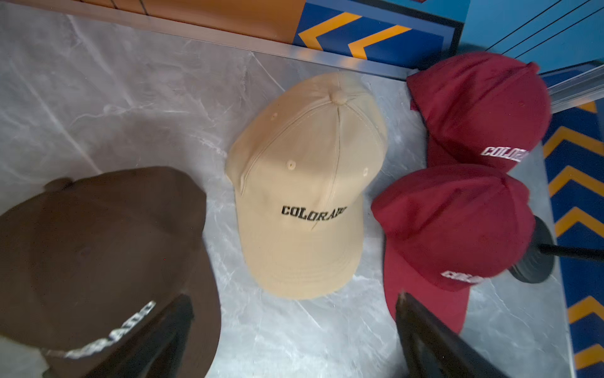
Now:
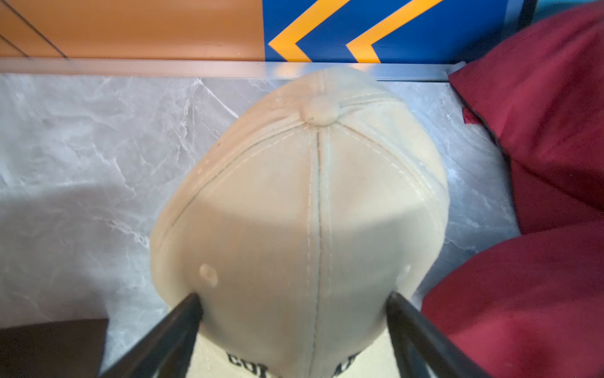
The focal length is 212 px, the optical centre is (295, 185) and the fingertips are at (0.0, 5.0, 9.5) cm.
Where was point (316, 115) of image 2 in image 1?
[338, 100]
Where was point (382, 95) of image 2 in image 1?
[364, 91]
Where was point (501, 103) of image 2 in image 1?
[429, 101]
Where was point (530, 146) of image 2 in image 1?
[438, 127]
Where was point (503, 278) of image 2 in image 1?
[408, 183]
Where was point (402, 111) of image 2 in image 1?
[372, 101]
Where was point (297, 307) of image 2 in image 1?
[325, 181]
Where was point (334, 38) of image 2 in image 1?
[341, 38]
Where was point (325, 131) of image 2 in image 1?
[341, 107]
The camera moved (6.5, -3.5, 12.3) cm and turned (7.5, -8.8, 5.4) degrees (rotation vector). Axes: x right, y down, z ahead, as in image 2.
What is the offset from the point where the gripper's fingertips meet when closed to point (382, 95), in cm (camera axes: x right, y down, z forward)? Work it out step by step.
In image 1: (364, 91)
Lens distortion: small, but non-square pixels can throw off triangulation
Estimated depth ≈ 10.7 cm
Right of the camera ≈ 4.4 cm
Down from the camera ≈ -4.3 cm
From the fingertips = (right, down, depth) − fingertips = (4.4, -4.3, 10.7) − (0.0, 5.0, 9.5) = (4.4, -9.3, 1.2) cm
Between the fingers? no
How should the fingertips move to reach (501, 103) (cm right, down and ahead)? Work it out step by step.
In image 1: (429, 101)
Lens distortion: small
Corrected for the turn = (429, 101) rotated by (-7.5, 8.8, -5.4) degrees = (463, 110)
Shift in x = 463 − 501 = -38 px
Pixels from centre = 463 − 295 = 168 px
Depth = (focal length × move right − pixels from centre × move ahead) / shift = (212 × 6.5 − 168 × 12.3) / (-38) = (1378 − 2066.4) / (-38) = -688.4 / (-38) = 18.1 cm
Right of the camera ≈ 17.7 cm
Down from the camera ≈ -6.6 cm
From the fingertips = (right, down, depth) − fingertips = (17.7, -6.6, 18.1) − (0.0, 5.0, 9.5) = (17.7, -11.6, 8.6) cm
Between the fingers? no
